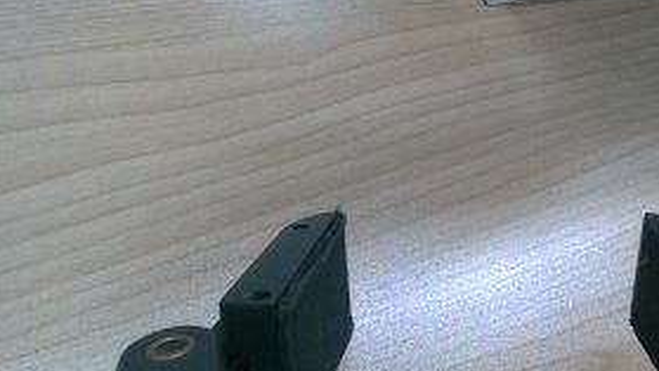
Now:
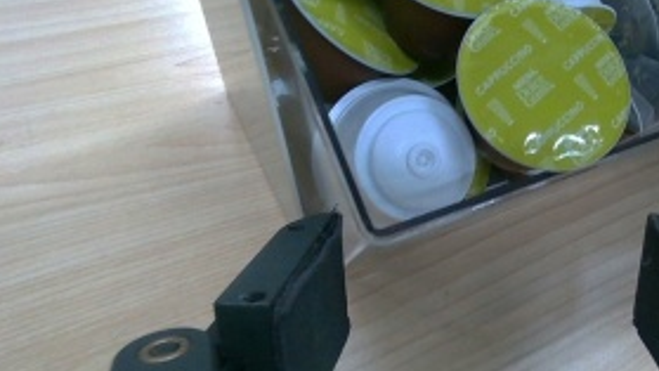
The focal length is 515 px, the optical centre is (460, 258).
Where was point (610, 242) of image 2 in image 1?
out of view
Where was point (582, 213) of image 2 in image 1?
out of view
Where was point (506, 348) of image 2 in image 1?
out of view
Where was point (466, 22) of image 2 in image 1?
out of view
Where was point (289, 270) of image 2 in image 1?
on the gripper
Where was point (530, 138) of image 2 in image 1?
out of view
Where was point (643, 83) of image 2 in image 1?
out of view
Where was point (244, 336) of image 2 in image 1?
on the gripper
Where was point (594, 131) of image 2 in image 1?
out of view
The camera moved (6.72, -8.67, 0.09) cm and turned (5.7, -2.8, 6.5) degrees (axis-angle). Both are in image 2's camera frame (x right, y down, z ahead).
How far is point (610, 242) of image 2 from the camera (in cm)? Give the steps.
Match in image 1: out of view, so can't triangulate
Estimated depth ≈ 23.6 cm
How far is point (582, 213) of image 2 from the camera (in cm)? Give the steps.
Match in image 1: out of view, so can't triangulate
Estimated depth ≈ 24.3 cm
